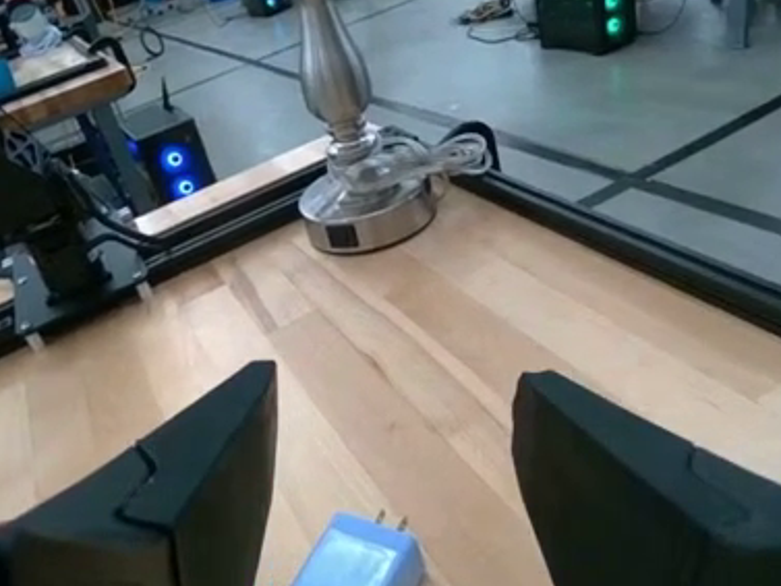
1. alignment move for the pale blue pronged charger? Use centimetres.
You'd go 0.4cm left and 17.5cm down.
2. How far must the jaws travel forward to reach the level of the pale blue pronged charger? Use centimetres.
Roughly 13.4cm.
